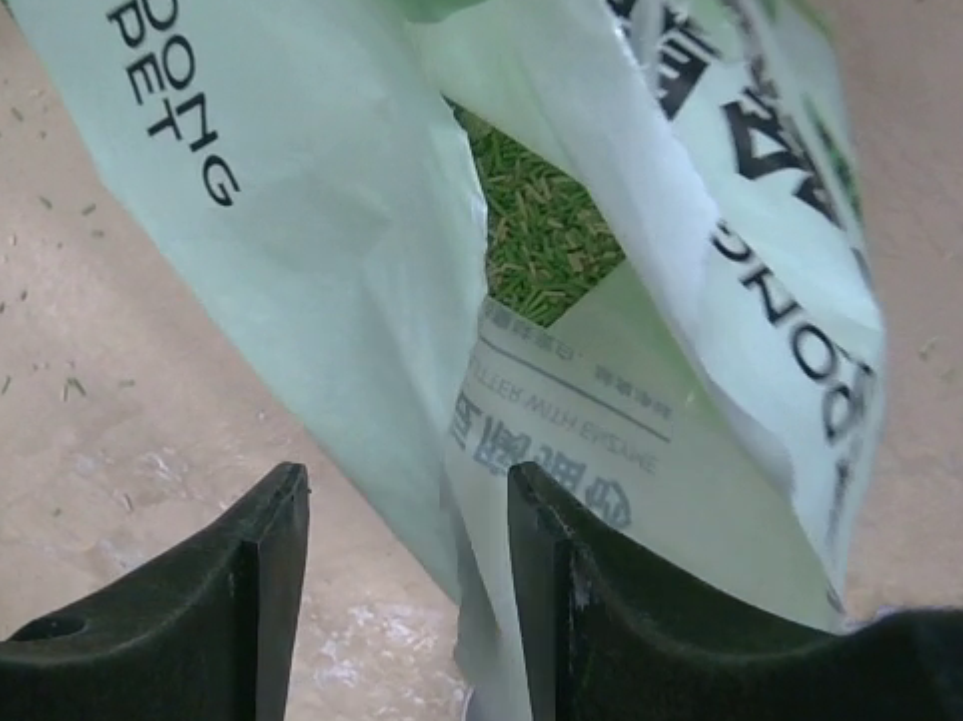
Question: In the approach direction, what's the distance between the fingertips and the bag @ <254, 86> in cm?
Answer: about 2.1 cm

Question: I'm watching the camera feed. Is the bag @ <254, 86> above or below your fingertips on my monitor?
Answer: above

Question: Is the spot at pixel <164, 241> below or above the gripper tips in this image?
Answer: above

